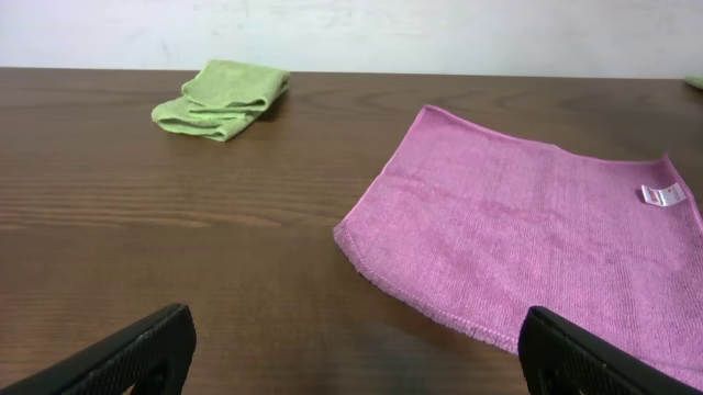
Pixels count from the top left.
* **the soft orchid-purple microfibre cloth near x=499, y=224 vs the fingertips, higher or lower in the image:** higher
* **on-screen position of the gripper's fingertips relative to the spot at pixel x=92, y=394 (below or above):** above
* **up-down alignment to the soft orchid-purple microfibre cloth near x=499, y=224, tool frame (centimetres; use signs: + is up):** -10.0
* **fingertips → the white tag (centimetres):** 43.5
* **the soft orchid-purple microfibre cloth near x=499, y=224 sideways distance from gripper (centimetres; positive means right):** 13.8
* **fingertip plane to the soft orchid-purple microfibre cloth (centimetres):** 22.3
